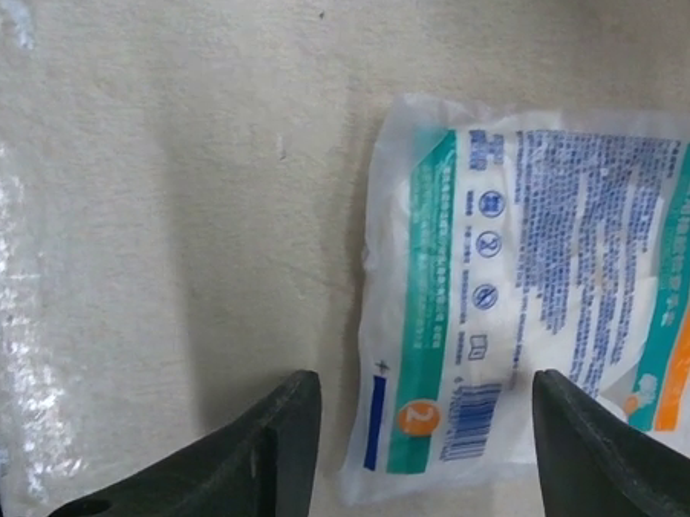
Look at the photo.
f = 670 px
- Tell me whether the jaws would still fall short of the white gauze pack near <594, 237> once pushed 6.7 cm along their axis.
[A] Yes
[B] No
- B
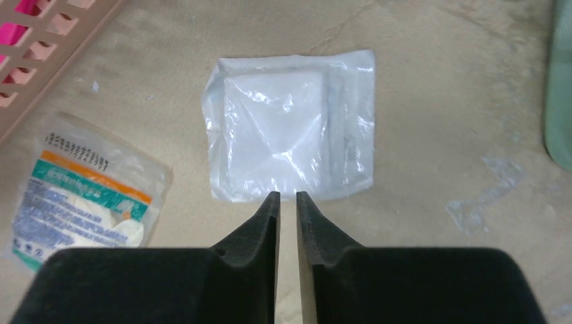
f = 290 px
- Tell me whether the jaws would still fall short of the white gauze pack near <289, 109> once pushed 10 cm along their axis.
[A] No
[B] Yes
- A
